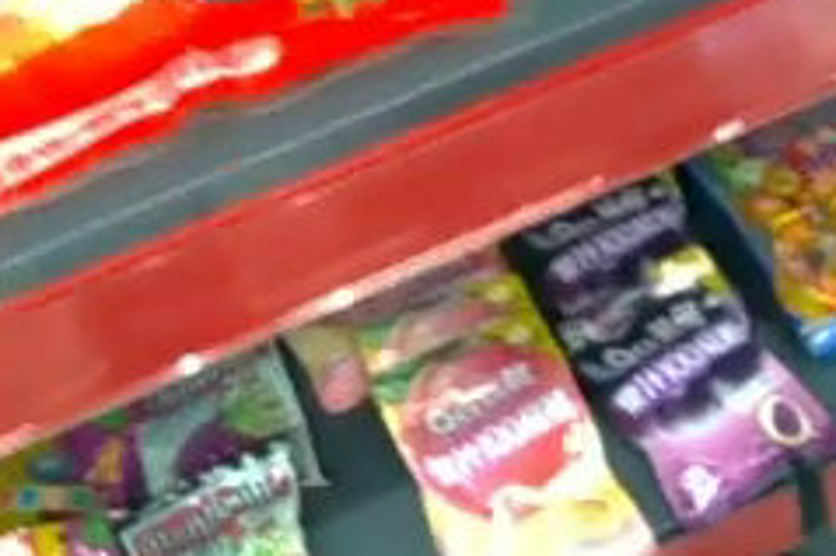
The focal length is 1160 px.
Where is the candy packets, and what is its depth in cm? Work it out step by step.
Location: (529, 445)
Edges: (413, 476), (582, 392)
Size in the image = √((582 - 413)² + (476 - 392)²) = 189 px
True size ≈ 11.2 cm
Distance = focal length × true size / size in the image = 1160 × 11.2 / 189 = 68.7 cm
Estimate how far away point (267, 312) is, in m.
0.315
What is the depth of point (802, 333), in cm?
69.2
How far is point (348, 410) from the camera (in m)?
0.738
